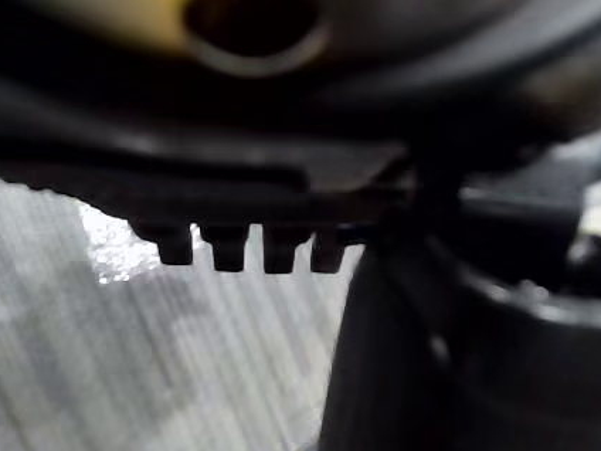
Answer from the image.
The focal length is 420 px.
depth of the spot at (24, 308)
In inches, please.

20.0 inches or so.

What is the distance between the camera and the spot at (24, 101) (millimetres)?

The depth is 44 millimetres.

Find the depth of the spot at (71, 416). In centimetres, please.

About 51.9 centimetres from the camera.

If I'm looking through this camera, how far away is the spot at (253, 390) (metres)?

I'd estimate 0.667 metres.

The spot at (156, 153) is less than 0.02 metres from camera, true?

Nope

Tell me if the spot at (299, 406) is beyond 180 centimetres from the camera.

Nope

